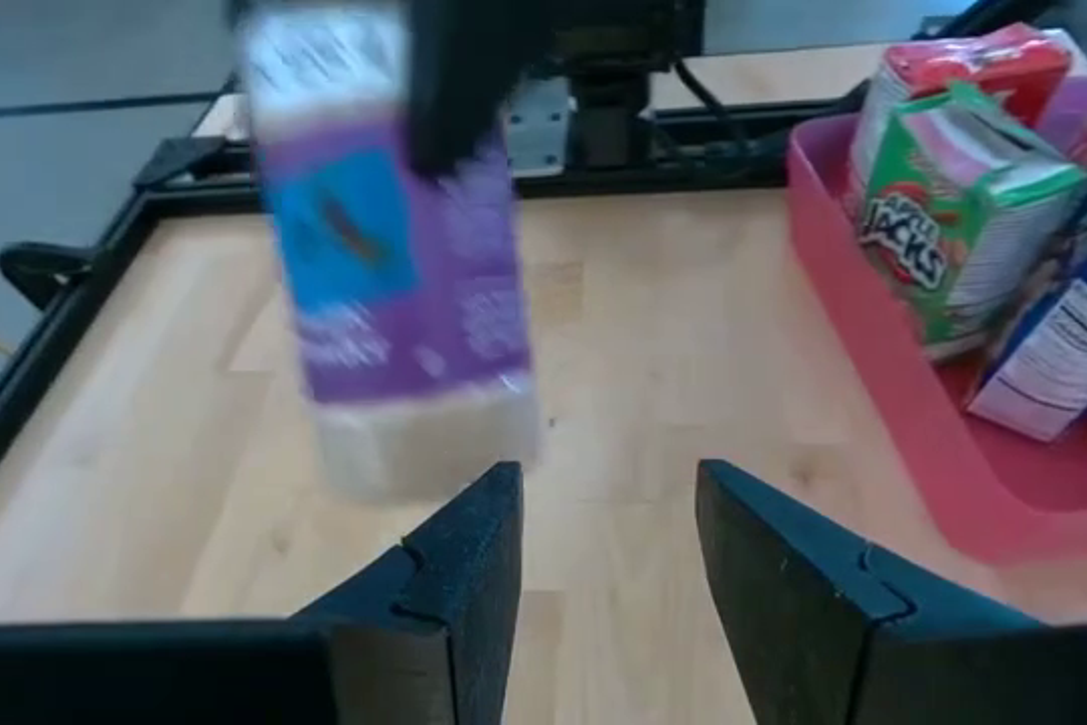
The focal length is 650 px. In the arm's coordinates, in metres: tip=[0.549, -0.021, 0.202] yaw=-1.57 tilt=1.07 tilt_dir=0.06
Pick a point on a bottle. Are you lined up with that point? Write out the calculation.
Bottle: pixel (399, 262)
Going straight down, the gripper lands: below the picture
Offset right in the picture ≈ -0.029 m
Offset up in the picture ≈ 0.018 m
Picture right, in the arm's axes = (cos(yaw), sin(yaw)) = (cos(-1.57), sin(-1.57)) = (0.001, -1.000)
Picture up, in the arm's axes = (-sin(yaw), cos(yaw)) = (1.000, 0.001)
Move = offset right × picture right + offset up × picture up = -0.029 × (0.001, -1.000) + 0.018 × (1.000, 0.001) = (0.018, 0.029) m
Goal = tip + move = (0.549, -0.021) + (0.018, 0.029) = (0.567, 0.008) m
Distance to move = √(0.018² + 0.029²) = 0.034 m
Lined up (within 0.02 m)? 0.034 ≥ 0.02, so no
